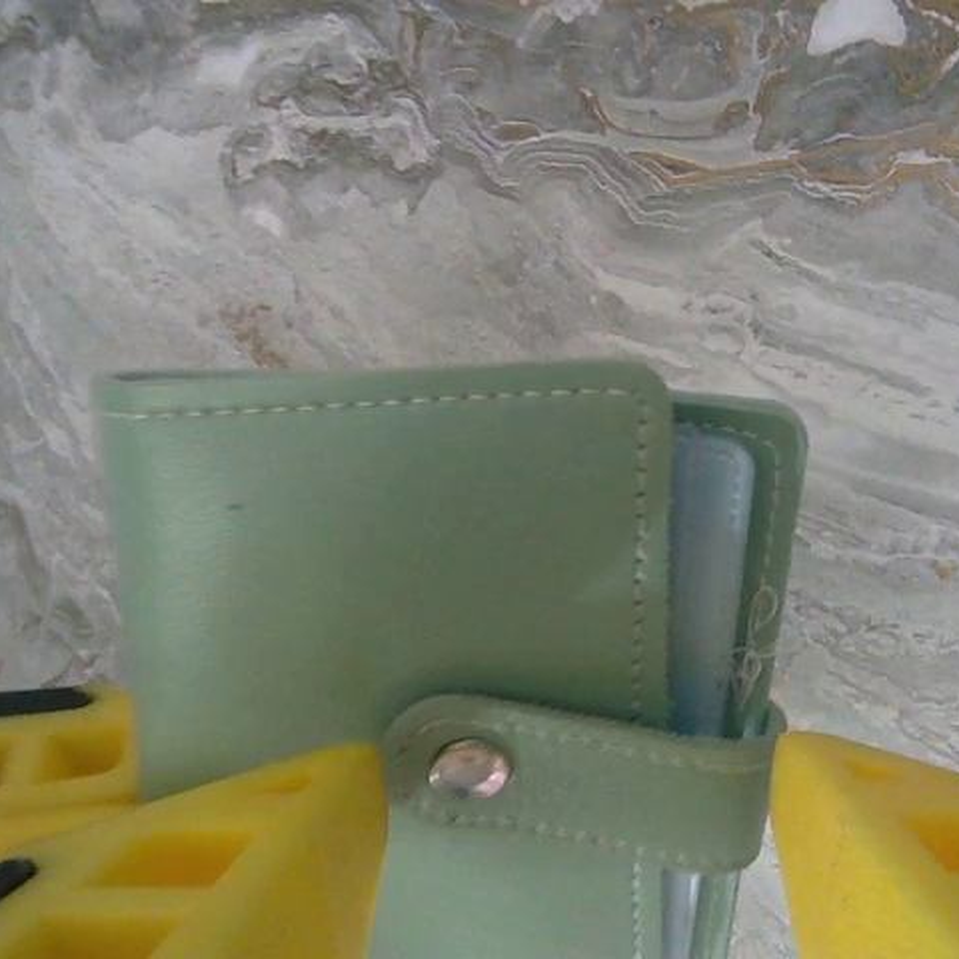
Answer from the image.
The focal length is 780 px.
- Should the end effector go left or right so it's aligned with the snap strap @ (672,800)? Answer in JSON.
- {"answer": "right"}
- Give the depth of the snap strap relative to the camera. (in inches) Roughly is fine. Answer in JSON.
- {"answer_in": 4}
